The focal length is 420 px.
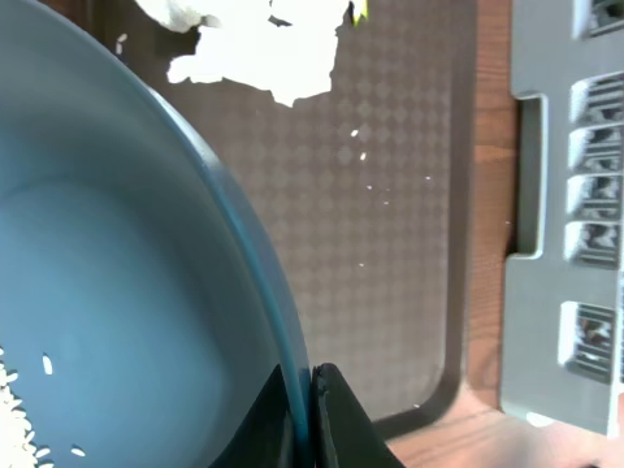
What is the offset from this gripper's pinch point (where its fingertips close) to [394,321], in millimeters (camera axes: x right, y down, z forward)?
(72, 39, 260)

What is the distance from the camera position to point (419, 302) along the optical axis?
0.37m

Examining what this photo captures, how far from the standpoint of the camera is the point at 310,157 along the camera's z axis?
0.30m

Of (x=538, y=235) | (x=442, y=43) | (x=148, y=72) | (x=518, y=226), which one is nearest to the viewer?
(x=148, y=72)

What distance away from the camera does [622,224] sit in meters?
0.34

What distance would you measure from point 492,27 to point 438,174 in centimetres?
15.2

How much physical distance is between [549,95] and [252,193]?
0.937ft

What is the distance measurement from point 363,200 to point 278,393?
0.866 feet

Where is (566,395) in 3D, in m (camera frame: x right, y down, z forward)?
(0.228, 0.145, 0.381)

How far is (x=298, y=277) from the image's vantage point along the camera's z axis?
1.001 feet

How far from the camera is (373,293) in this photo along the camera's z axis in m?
0.34

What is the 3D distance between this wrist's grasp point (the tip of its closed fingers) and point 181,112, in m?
0.21

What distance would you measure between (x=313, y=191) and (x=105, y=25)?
164 mm

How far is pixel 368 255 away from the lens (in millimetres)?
336

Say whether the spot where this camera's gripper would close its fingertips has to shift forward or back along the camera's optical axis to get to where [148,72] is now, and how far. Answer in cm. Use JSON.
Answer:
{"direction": "forward", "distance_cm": 15.3}

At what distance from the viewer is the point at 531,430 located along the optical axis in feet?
1.54

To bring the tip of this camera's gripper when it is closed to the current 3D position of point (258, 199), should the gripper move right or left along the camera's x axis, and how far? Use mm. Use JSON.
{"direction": "left", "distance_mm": 33}

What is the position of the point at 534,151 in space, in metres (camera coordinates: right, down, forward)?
(0.211, -0.078, 0.403)

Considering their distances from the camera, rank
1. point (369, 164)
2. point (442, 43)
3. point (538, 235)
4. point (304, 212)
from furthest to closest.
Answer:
point (538, 235) → point (442, 43) → point (369, 164) → point (304, 212)

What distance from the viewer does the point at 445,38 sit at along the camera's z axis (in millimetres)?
360

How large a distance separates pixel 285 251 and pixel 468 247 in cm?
18.3

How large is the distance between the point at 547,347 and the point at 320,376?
38.6 centimetres

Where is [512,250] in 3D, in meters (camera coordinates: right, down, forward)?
(0.202, 0.016, 0.428)

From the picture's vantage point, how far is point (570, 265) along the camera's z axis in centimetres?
37.3

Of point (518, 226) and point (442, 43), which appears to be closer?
point (442, 43)

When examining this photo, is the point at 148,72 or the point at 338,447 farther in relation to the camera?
the point at 148,72

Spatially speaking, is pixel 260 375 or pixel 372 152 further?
pixel 372 152
